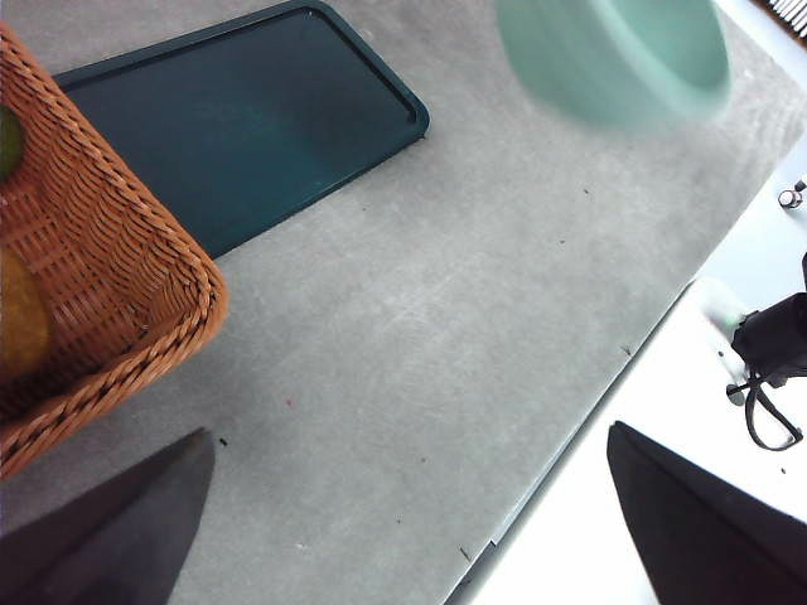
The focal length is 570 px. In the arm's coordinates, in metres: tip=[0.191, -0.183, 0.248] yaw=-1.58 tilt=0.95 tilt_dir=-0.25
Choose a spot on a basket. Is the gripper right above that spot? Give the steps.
Basket: at (133, 289)
Going straight down, the gripper lands at: (283, 572)
Gap right in the image ≈ -0.103 m
Gap up in the image ≈ 0.139 m
Image right, in the arm's axes = (cos(yaw), sin(yaw)) = (cos(-1.58), sin(-1.58)) = (-0.009, -1.000)
Image up, in the arm's axes = (-sin(yaw), cos(yaw)) = (1.000, -0.009)
Move = gap right × image right + gap up × image up = -0.103 × (-0.009, -1.000) + 0.139 × (1.000, -0.009) = (0.140, 0.102) m
Goal = tip + move = (0.191, -0.183) + (0.140, 0.102) = (0.331, -0.081) m
Distance to move = √(0.140² + 0.102²) = 0.173 m
Lined up (within 0.02 m)? 0.173 ≥ 0.02, so no
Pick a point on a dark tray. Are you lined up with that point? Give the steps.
Dark tray: at (247, 116)
Going straight down, the gripper lands at: (283, 572)
Gap right in the image ≈ -0.063 m
Gap up in the image ≈ 0.305 m
Image right, in the arm's axes = (cos(yaw), sin(yaw)) = (cos(-1.58), sin(-1.58)) = (-0.009, -1.000)
Image up, in the arm's axes = (-sin(yaw), cos(yaw)) = (1.000, -0.009)
Move = gap right × image right + gap up × image up = -0.063 × (-0.009, -1.000) + 0.305 × (1.000, -0.009) = (0.306, 0.060) m
Goal = tip + move = (0.191, -0.183) + (0.306, 0.060) = (0.497, -0.123) m
Distance to move = √(0.306² + 0.060²) = 0.312 m
Lined up (within 0.02 m)? 0.312 ≥ 0.02, so no
